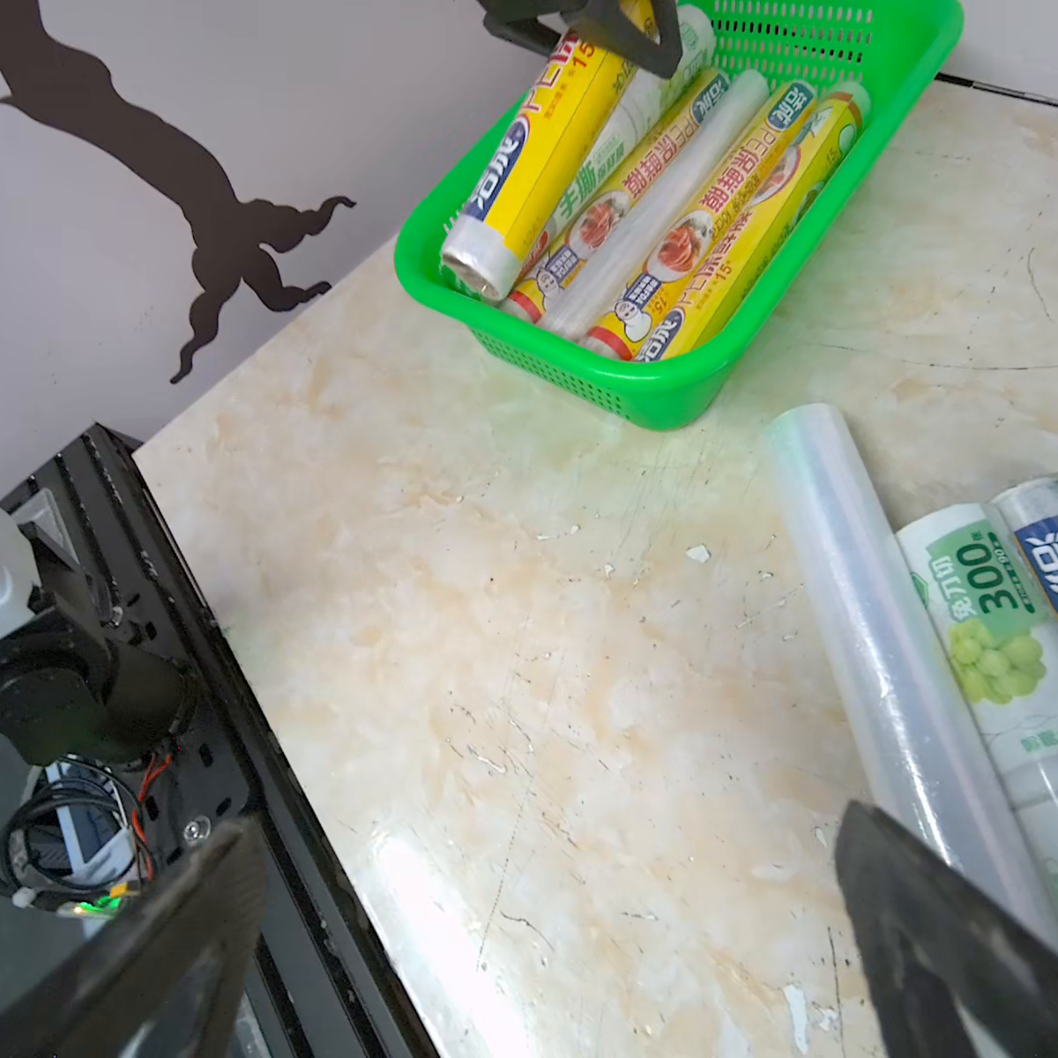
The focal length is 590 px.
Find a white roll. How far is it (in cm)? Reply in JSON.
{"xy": [913, 729], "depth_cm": 25.5}
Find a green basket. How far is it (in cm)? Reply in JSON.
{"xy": [819, 41], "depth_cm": 46.1}
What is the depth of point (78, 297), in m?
0.514
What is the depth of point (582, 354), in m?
0.328
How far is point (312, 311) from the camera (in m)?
0.566
